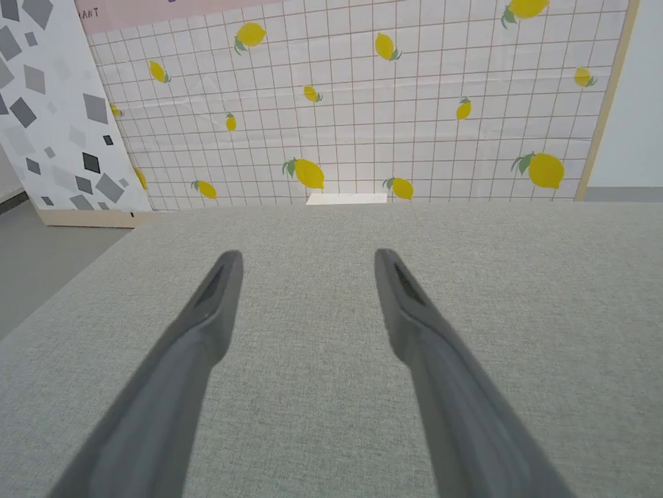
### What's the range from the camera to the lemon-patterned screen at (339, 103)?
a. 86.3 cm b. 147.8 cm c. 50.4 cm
a

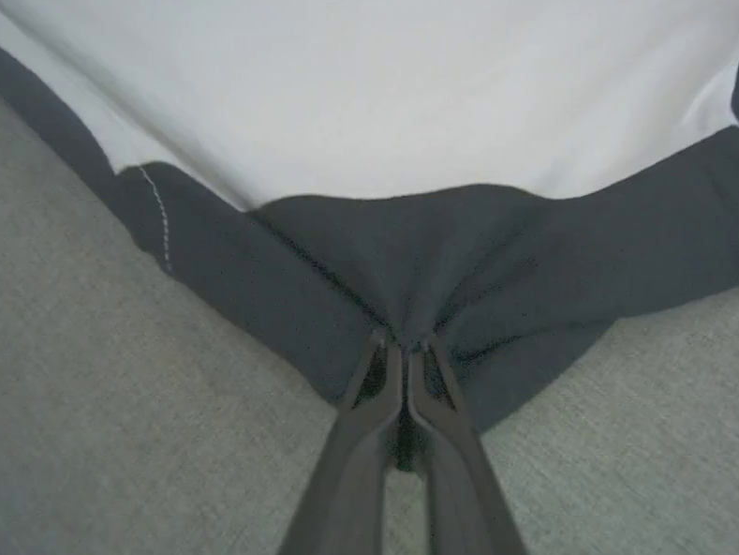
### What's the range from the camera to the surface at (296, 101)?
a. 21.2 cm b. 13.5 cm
a

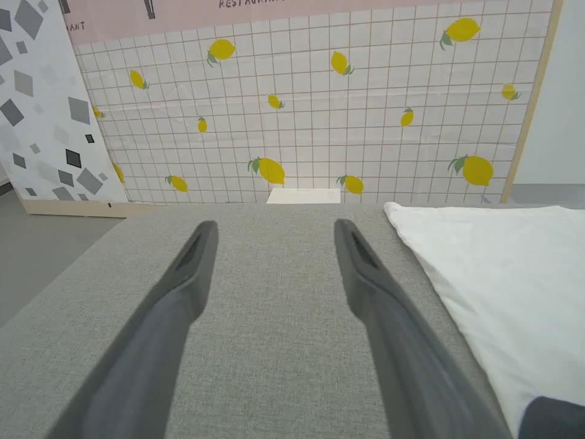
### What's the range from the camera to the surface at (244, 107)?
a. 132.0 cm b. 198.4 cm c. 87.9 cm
c

